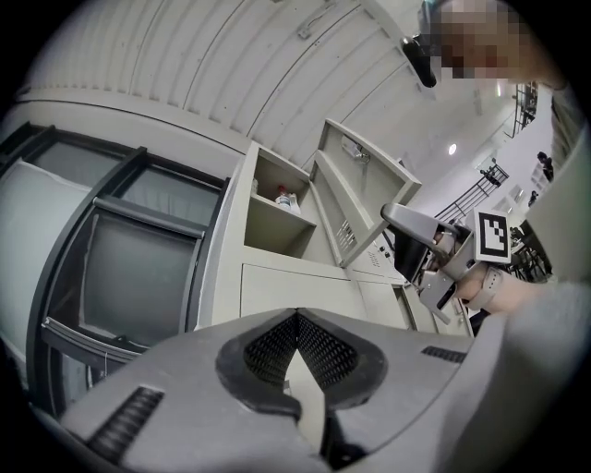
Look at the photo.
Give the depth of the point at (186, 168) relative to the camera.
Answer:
107.1 centimeters
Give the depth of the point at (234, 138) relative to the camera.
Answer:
114.5 centimeters
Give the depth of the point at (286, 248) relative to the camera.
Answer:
58.1 centimeters
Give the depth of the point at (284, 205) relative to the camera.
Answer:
51.7 centimeters
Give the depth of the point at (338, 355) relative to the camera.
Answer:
6.2 centimeters
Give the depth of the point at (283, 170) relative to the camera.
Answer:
53.8 centimeters
